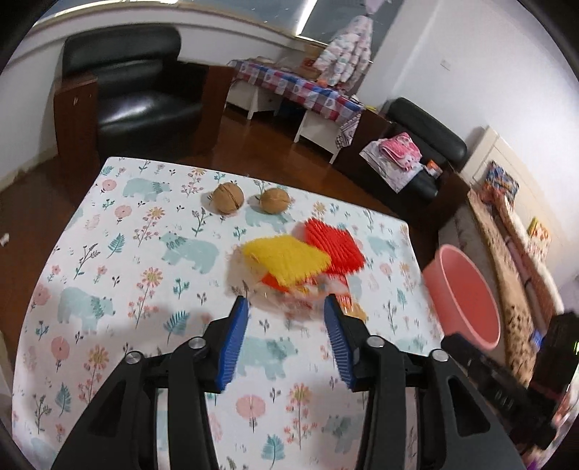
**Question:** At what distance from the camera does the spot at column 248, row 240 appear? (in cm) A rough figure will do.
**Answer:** 25 cm.

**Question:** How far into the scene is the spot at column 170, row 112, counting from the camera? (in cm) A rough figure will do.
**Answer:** 78 cm.

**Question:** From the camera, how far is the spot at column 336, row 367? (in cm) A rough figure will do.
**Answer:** 18 cm.

